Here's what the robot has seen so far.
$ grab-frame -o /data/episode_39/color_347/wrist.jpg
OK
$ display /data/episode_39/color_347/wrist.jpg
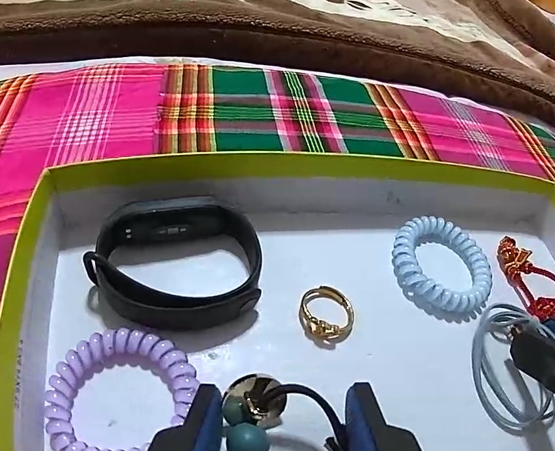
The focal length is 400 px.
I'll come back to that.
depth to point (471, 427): 5.1 in
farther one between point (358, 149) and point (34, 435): Point (358, 149)
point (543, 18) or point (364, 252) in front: Point (364, 252)
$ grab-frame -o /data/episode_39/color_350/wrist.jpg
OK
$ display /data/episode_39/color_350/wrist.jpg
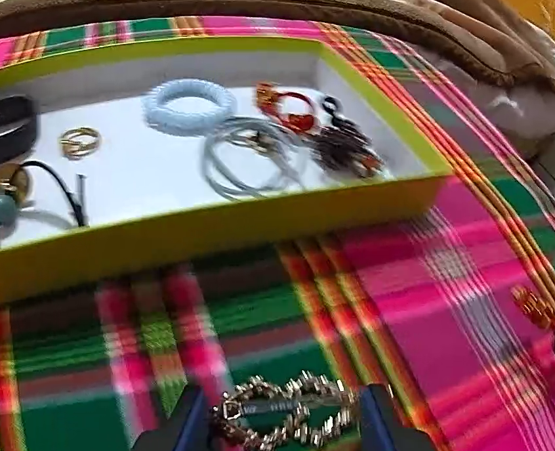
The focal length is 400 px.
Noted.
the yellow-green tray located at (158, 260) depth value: 5.9 in
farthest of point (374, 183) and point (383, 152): Point (383, 152)
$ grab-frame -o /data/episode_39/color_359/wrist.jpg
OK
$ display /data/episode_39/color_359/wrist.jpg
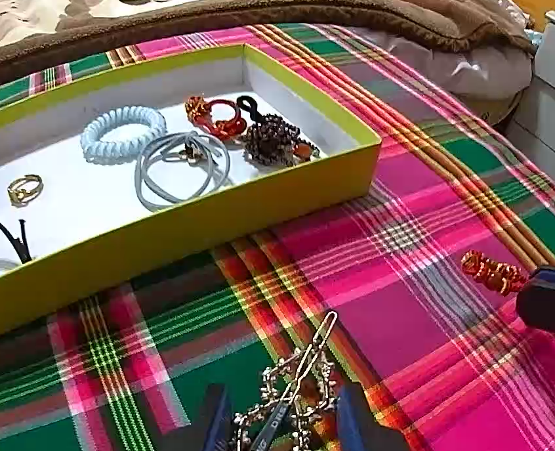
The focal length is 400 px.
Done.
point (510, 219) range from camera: 8.3 in
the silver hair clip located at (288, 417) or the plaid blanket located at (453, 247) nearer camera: The silver hair clip
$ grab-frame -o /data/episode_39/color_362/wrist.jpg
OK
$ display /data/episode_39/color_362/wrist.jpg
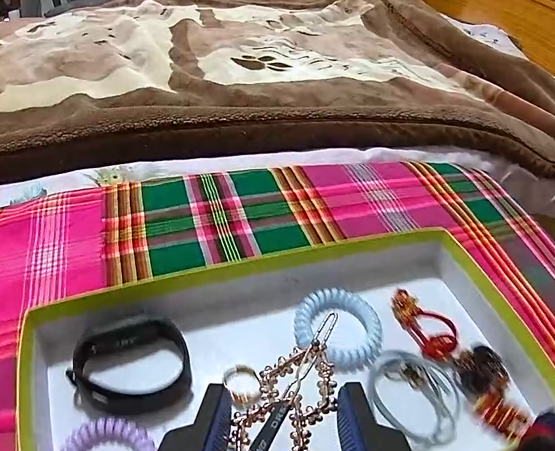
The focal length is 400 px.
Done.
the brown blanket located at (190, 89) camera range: 24.4 in
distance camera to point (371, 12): 54.0 in
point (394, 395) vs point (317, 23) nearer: Point (394, 395)
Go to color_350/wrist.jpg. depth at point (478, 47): 24.9 in
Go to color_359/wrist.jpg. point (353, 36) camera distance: 15.4 in
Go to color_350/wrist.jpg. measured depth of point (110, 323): 5.3 in
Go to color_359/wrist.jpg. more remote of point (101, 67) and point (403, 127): Point (101, 67)
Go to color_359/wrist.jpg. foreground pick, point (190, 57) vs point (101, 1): Point (190, 57)
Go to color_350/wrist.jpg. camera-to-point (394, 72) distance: 13.3 in
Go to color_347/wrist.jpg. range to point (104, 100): 9.0 in
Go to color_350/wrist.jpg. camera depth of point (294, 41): 10.4 in
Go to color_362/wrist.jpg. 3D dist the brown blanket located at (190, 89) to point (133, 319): 19.7 in
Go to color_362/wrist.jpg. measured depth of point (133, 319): 8.0 in
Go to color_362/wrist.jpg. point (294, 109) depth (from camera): 19.5 in
